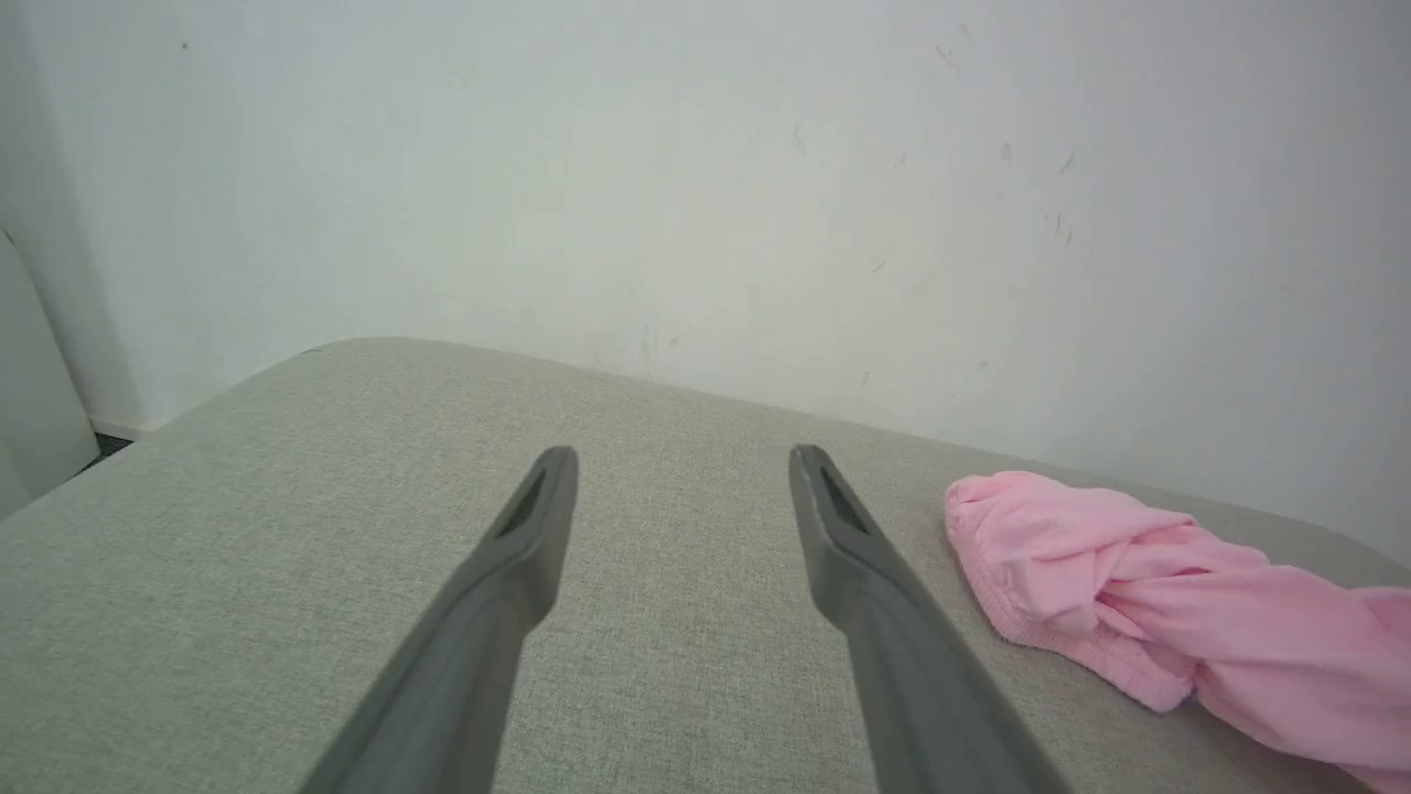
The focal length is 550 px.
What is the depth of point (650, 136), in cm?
54.6
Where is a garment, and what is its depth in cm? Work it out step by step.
Position in the image: (1109, 586)
Edge pixels: (1156, 709), (1214, 536)
Apparent span = sqrt((1214 - 1156)^2 + (709 - 536)^2) = 182 px
Real span ≈ 8.5 cm
Depth = focal length * real span / apparent span = 550 * 8.5 / 182 = 25.7 cm
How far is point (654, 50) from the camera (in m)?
0.513
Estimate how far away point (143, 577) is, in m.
0.233
